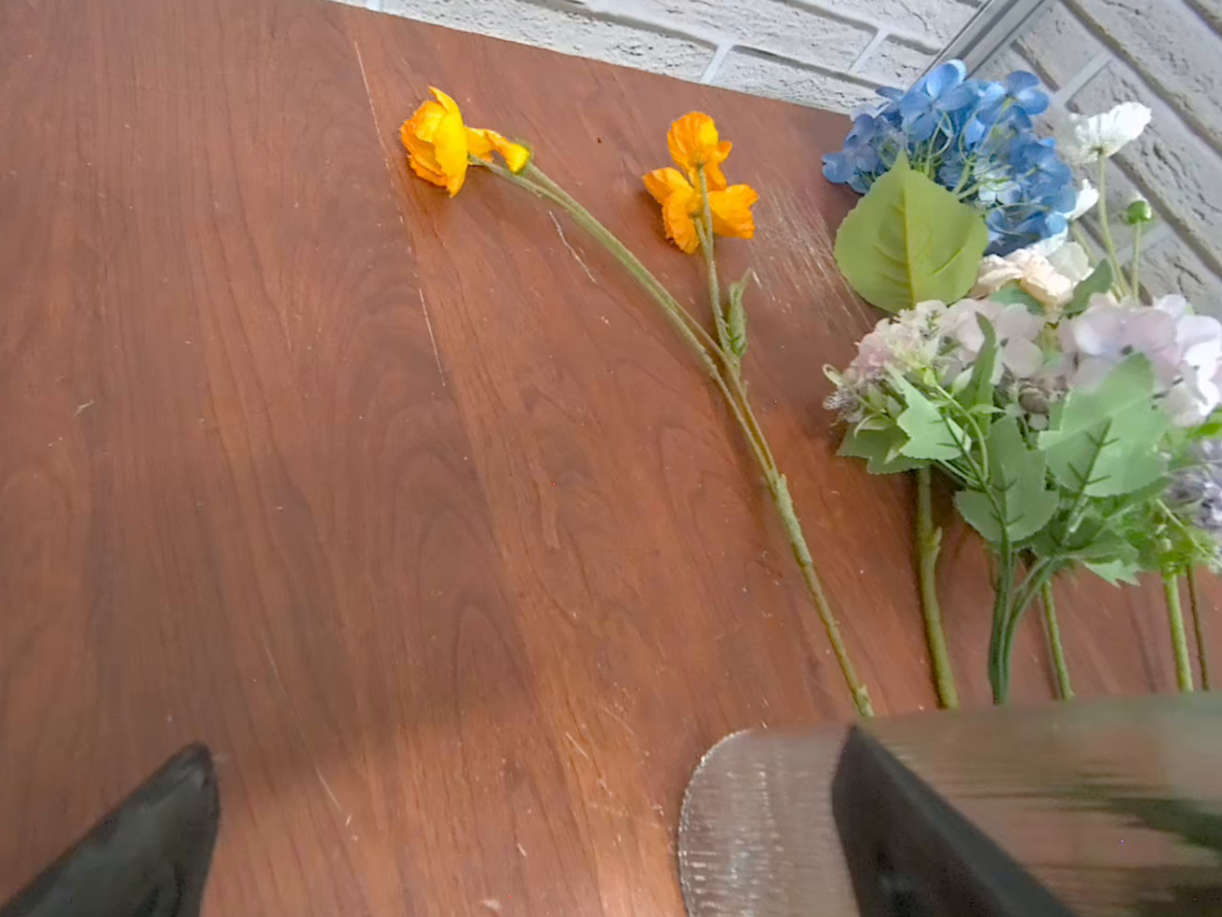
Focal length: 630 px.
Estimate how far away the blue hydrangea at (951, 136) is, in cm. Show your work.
True size ~ 15.9 cm
Edges: (882, 105), (1075, 193)
Size in the image = sqrt((1075 - 882)**2 + (193 - 105)**2) = 212 px
Distance = focal length * true size / size in the image = 630 * 15.9 / 212 = 47.2 cm
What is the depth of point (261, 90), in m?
0.334
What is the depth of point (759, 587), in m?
0.300
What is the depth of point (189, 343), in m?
0.250
